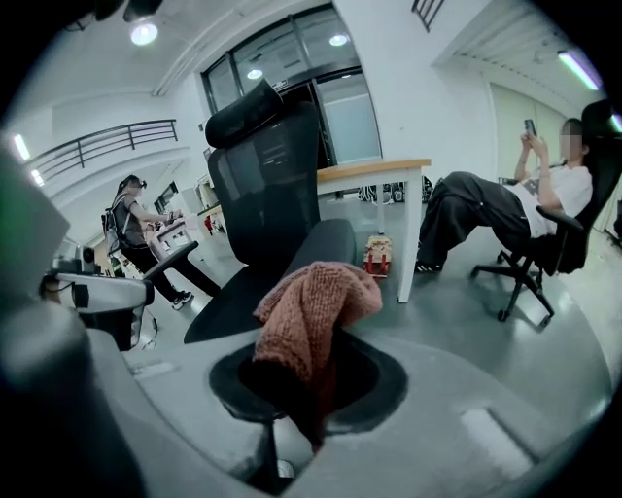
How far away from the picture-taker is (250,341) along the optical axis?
0.235 feet

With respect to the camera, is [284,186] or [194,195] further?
[194,195]

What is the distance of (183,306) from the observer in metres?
1.242

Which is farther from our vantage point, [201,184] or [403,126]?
[201,184]

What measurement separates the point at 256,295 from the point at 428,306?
2.968 feet

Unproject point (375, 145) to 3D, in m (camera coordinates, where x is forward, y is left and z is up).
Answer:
(2.202, -1.146, 1.933)

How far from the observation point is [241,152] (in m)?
0.456

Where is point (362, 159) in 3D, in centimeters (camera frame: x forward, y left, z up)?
(241.3, -93.2, 174.6)

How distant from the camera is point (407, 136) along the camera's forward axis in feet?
5.737

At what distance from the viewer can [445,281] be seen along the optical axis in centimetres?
76.7

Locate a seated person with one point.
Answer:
[505, 219]

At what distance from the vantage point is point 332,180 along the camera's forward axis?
45.2cm

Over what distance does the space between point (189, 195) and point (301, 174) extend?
4.559 metres

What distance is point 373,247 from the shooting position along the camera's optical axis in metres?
1.053

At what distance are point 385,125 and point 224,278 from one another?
125.71 inches

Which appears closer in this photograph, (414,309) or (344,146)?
(414,309)

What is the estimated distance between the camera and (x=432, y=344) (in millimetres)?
530

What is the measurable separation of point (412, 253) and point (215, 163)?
0.931 metres
